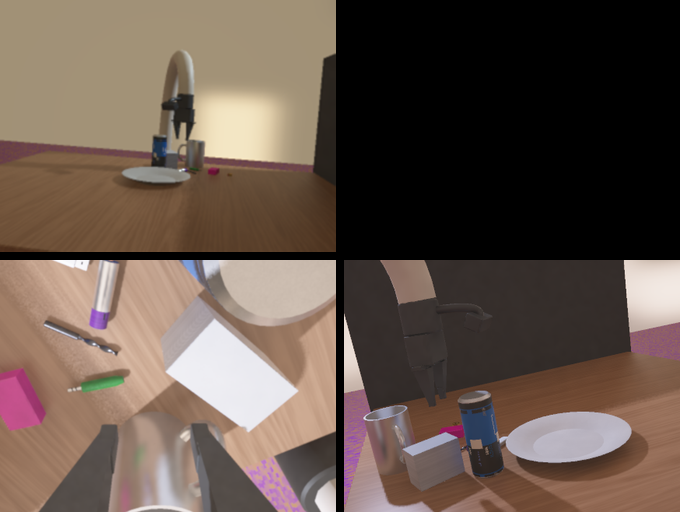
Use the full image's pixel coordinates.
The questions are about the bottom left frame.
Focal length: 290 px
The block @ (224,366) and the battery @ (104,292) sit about 10.0cm from each other.
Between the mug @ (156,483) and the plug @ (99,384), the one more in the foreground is the mug.
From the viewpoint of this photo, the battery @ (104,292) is 20.6cm away.
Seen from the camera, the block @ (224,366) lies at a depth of 19.0cm.
